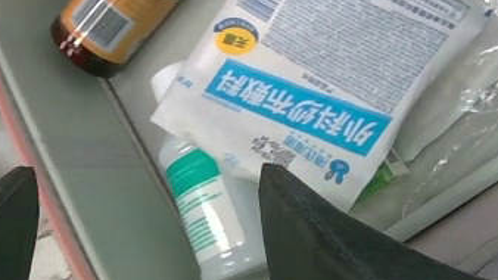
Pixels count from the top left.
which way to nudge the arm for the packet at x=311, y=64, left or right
Right
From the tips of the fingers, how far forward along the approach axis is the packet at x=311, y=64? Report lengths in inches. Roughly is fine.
3 inches
